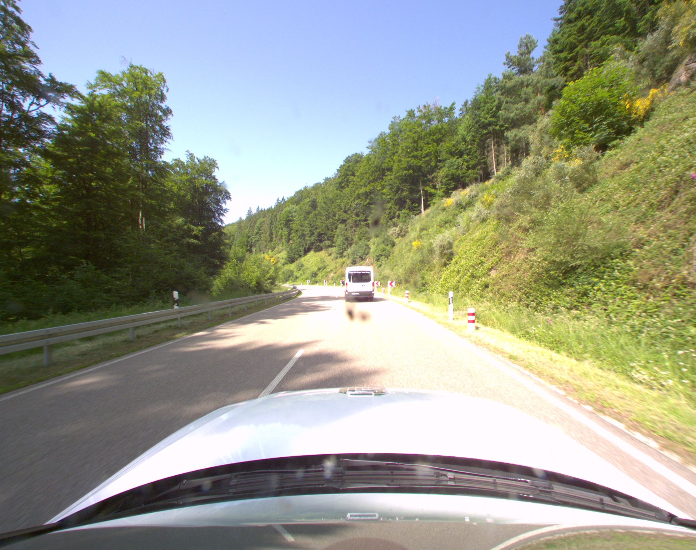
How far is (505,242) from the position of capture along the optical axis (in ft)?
46.6

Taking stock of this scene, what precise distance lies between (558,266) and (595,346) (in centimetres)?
363

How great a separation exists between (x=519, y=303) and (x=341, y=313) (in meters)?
7.19

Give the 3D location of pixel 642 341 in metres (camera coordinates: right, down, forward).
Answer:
(5.68, 1.25, 5.31)

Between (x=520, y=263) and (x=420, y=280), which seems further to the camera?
(x=420, y=280)

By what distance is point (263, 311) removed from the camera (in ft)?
51.2

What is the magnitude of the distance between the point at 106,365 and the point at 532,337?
31.8 feet

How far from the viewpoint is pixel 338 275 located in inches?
2703

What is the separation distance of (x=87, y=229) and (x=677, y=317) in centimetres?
3832

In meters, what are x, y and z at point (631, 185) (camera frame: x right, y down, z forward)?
(8.97, -2.79, 8.78)

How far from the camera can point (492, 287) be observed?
13.1 meters

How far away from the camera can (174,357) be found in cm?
617

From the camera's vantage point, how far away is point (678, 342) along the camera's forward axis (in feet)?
15.7

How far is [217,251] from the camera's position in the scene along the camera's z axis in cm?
6414

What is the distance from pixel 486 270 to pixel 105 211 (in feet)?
103

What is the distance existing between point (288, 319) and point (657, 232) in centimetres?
1154

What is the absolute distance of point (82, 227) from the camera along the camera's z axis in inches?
1020

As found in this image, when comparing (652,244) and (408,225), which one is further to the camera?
(408,225)

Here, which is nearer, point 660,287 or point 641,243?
point 660,287

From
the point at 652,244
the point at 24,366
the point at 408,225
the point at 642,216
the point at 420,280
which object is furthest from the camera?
the point at 408,225

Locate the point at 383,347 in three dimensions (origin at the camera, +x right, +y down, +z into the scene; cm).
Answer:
(80, 161, 639)

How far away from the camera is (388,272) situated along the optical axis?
42036mm

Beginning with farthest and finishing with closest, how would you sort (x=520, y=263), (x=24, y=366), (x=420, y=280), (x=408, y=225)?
(x=408, y=225)
(x=420, y=280)
(x=520, y=263)
(x=24, y=366)
